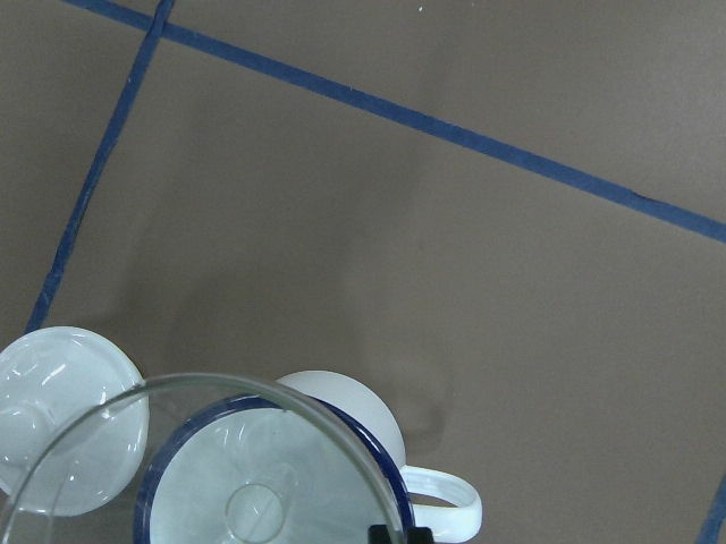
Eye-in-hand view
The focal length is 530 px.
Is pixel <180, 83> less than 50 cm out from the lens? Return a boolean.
True
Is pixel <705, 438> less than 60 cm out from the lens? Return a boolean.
True
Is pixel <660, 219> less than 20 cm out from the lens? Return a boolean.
False
